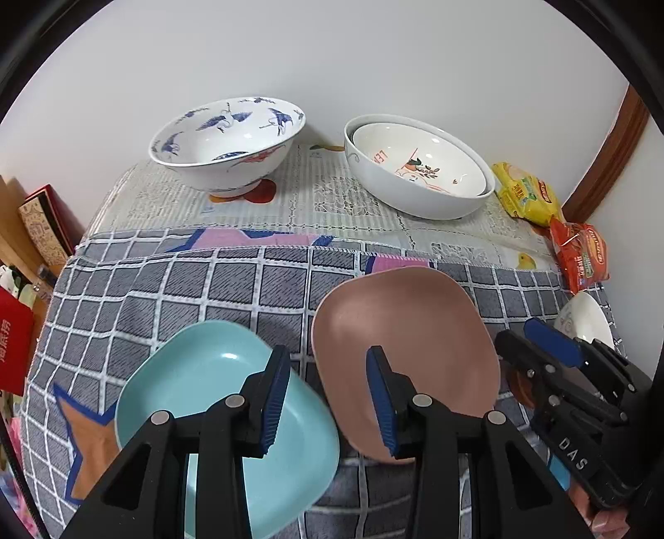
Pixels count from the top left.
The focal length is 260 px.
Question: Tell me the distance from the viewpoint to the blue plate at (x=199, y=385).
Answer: 6.2 in

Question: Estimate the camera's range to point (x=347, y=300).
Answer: 7.8 in

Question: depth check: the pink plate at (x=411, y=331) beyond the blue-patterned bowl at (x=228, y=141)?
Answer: no

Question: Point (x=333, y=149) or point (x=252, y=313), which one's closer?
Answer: point (x=252, y=313)

